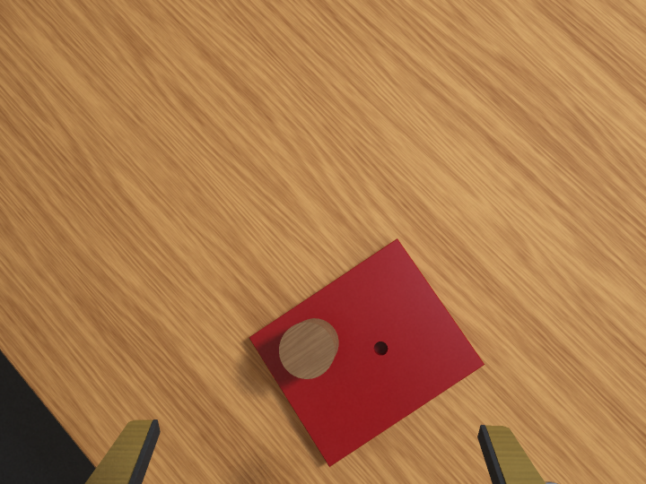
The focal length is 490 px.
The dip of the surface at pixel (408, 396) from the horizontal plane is 0 degrees.
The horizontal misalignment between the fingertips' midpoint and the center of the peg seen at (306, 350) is 1.9 centimetres.
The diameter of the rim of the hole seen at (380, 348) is 0.8 centimetres.
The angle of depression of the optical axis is 82 degrees.
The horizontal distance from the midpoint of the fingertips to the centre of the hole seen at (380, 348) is 2.4 centimetres.
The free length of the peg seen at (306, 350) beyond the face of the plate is 3.9 centimetres.
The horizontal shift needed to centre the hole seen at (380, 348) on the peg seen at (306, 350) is 3.8 centimetres.
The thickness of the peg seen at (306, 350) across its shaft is 2.8 centimetres.
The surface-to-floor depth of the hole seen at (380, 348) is 1.0 centimetres.
